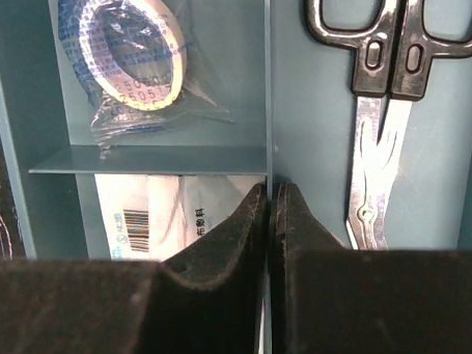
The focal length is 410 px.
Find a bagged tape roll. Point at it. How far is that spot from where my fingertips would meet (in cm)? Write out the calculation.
Where the fingertips would meet: at (272, 191), depth ~ 14.9 cm
Bagged tape roll: at (121, 86), depth ~ 12.4 cm
Ahead = object depth - fingertip depth = 12.4 - 14.9 = -2.5 cm
Right of the fingertips ~ -4.5 cm
Down from the fingertips ~ -3.5 cm
Total distance = sqrt(ahead**2 + right**2 + down**2) = sqrt((-2.5)**2 + (-4.5)**2 + (-3.5)**2) = 6.2 cm
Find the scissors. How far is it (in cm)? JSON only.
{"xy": [395, 50], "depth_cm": 13.5}
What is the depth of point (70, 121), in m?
0.139
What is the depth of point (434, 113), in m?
0.144
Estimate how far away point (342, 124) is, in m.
0.144
